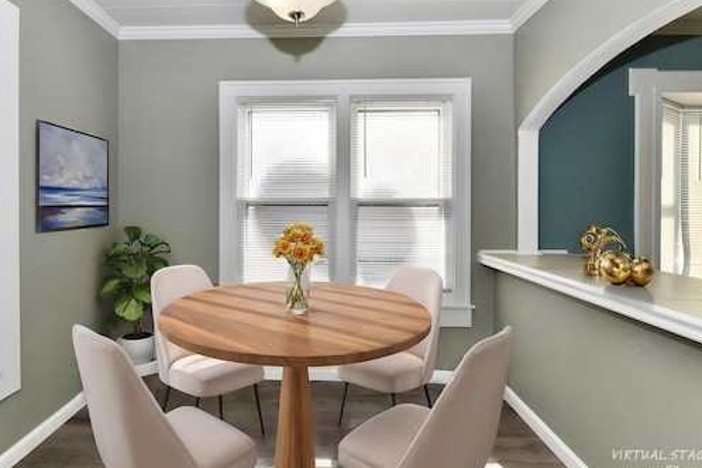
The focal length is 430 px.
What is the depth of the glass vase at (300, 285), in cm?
180.5
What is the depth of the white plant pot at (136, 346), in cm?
313.3
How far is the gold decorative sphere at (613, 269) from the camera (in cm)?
184.9
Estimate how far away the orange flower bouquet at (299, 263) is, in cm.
179.8
